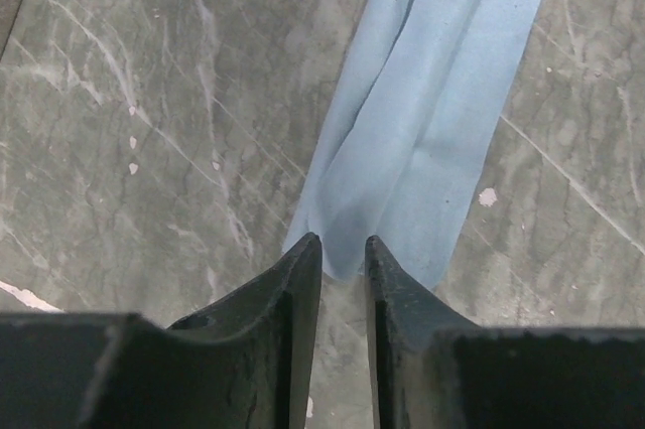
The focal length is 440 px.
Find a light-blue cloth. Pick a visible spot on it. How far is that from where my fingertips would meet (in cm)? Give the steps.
Where the fingertips would meet: pixel (341, 241), depth ~ 14.9 cm
Light-blue cloth: pixel (436, 50), depth ~ 16.2 cm
Forward = object depth - fingertip depth = 16.2 - 14.9 = 1.3 cm
Right of the fingertips ~ 3.5 cm
Down from the fingertips ~ -6.9 cm
Straight-line distance = sqrt(forward**2 + right**2 + down**2) = sqrt(1.3**2 + 3.5**2 + (-6.9)**2) = 7.8 cm
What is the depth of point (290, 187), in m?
0.177
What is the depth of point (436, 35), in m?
0.161
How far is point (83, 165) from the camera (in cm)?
18.2
